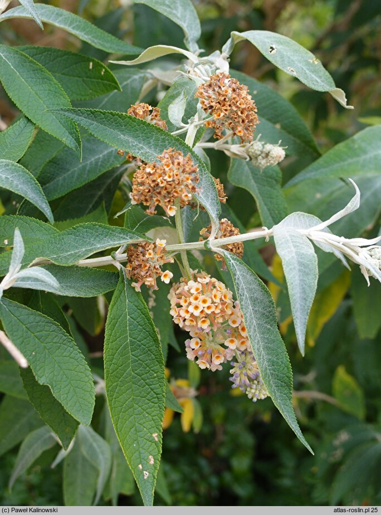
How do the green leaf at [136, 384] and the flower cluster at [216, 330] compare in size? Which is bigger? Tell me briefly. The green leaf is the bigger object.
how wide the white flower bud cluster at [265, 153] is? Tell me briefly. That'd be about 0.6 inches.
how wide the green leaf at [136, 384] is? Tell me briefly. I'd say 1.1 inches.
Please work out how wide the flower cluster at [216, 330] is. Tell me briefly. Around 1.3 inches, I'd say.
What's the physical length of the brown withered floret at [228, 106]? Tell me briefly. 1.5 inches, roughly.
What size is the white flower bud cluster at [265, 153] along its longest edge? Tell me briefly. It measures roughly 0.9 inches.
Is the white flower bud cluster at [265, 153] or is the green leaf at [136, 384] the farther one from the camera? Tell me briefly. The white flower bud cluster is further.
